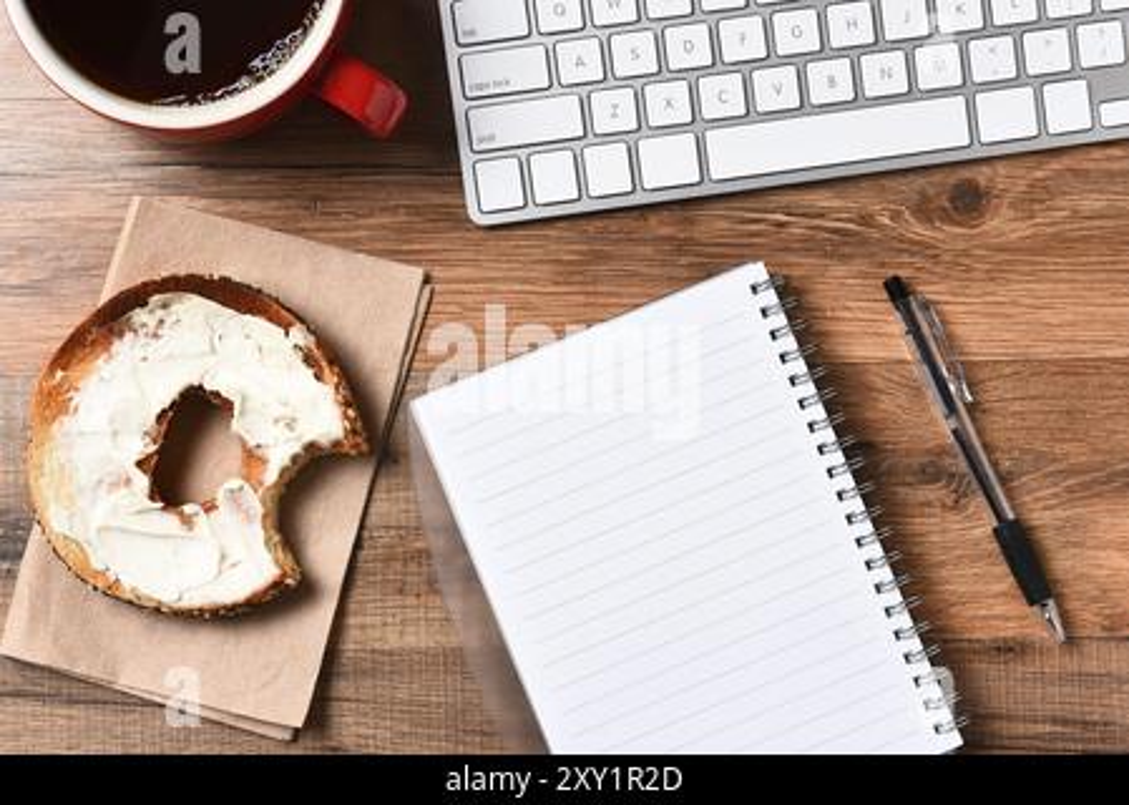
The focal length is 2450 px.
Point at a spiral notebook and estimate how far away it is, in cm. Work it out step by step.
Pixel: (685, 537)
Edges: (514, 360), (881, 748)
Span in the image = √((881 − 514)² + (748 − 360)²) = 534 px
True span ≈ 18.7 cm
Depth = focal length × true span / span in the image = 2450 × 18.7 / 534 = 85.8 cm
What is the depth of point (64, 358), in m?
0.849
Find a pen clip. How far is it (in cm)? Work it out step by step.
Pixel: (946, 353)
Edges: (921, 298), (969, 403)
Span in the image = √((969 − 921)² + (403 − 298)²) = 115 px
True span ≈ 4.1 cm
Depth = focal length × true span / span in the image = 2450 × 4.1 / 115 = 87.3 cm
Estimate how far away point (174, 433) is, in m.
0.859
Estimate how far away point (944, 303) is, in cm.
87.0
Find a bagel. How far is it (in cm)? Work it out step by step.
Pixel: (132, 428)
Edges: (114, 597), (250, 288)
Span in the image = √((250 − 114)² + (597 − 288)²) = 338 px
True span ≈ 11.7 cm
Depth = focal length × true span / span in the image = 2450 × 11.7 / 338 = 84.8 cm
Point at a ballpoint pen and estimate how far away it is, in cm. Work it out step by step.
Pixel: (971, 444)
Edges: (898, 277), (1062, 642)
Span in the image = √((1062 − 898)² + (642 − 277)²) = 400 px
True span ≈ 14.1 cm
Depth = focal length × true span / span in the image = 2450 × 14.1 / 400 = 86.4 cm
